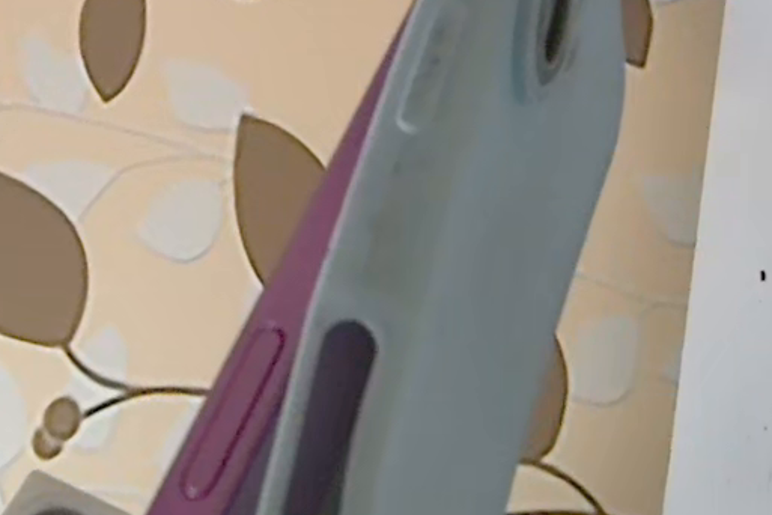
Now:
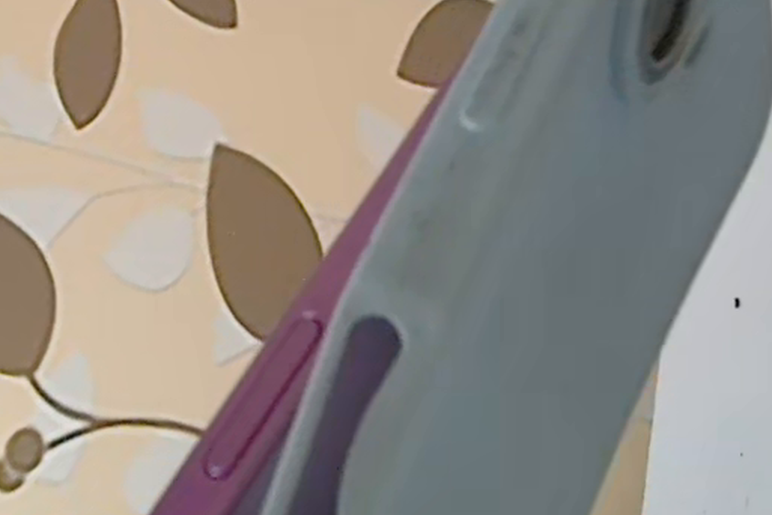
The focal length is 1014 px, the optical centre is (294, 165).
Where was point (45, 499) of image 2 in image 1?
[84, 465]
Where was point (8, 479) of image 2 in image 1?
[47, 447]
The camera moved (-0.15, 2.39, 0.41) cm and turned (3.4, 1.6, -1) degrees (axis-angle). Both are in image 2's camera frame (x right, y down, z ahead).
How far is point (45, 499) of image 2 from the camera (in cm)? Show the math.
In image 1: (84, 465)
Lens distortion: small, but non-square pixels can throw off triangulation
Depth ≈ 69.9 cm
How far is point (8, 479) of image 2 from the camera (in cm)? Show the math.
In image 1: (47, 447)
Lens distortion: small, but non-square pixels can throw off triangulation
Depth ≈ 70.2 cm
